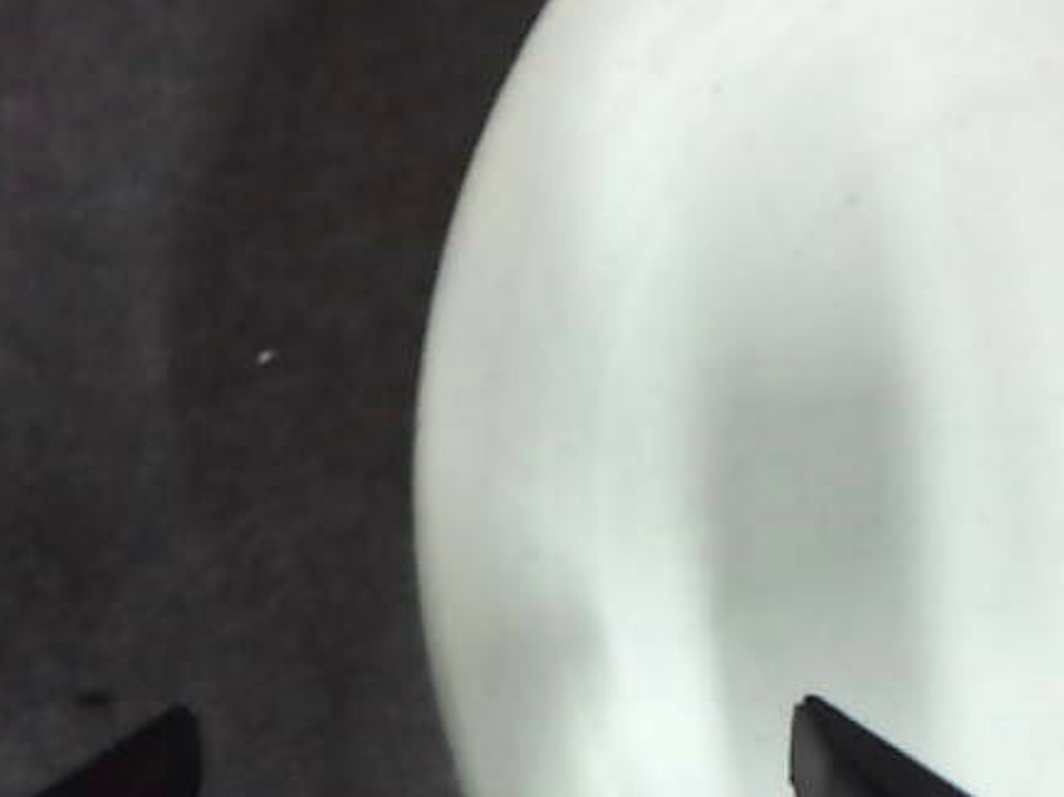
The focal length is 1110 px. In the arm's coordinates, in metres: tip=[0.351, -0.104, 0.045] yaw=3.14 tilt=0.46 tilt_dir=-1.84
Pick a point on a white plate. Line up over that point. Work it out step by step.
White plate: pixel (923, 369)
Going straight down, the gripper lands at: (505, 732)
Error right in the picture ≈ 0.058 m
Error up in the picture ≈ 0.045 m
Picture right, in the arm's axes = (cos(yaw), sin(yaw)) = (cos(3.14), sin(3.14)) = (-1.000, 0.002)
Picture up, in the arm's axes = (-sin(yaw), cos(yaw)) = (-0.002, -1.000)
Move = error right · picture right + error up · picture up = 0.058 · (-1.000, 0.002) + 0.045 · (-0.002, -1.000) = (-0.058, -0.045) m
Goal = tip + move = (0.351, -0.104) + (-0.058, -0.045) = (0.293, -0.149) m
Length of the move = √((-0.058)² + (-0.045)²) = 0.073 m
Lined up before the move (within 0.02 m)? 0.073 ≥ 0.02, so no
